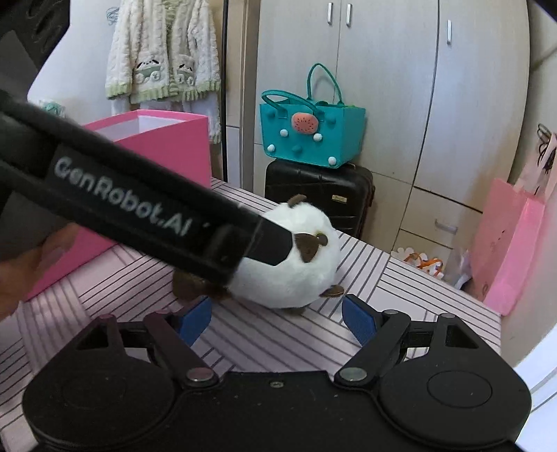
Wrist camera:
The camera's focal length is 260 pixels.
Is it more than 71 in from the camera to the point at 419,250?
no
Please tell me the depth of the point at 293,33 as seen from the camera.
~30.2 in
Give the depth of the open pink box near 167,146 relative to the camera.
~10.0 in
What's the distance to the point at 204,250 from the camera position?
~3.0 in
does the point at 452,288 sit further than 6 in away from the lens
yes
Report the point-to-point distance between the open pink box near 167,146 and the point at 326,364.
~10.3 in
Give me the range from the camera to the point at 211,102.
~46.8 in
